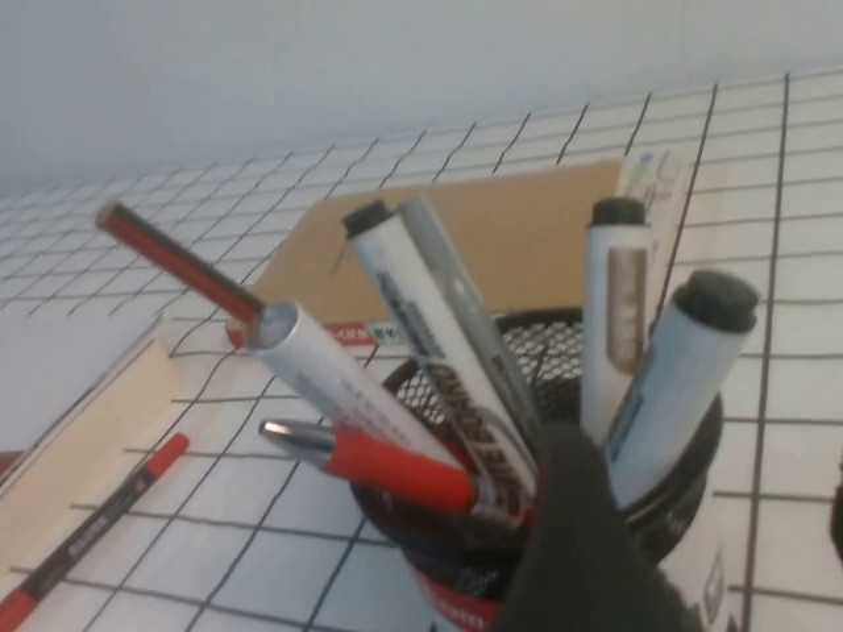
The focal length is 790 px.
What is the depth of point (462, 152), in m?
0.646
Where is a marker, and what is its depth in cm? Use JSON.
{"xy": [704, 328], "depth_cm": 14.4}
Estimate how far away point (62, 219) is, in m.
0.842
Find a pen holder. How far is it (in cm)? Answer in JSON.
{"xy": [464, 576], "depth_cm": 17.1}
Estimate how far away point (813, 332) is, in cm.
33.5
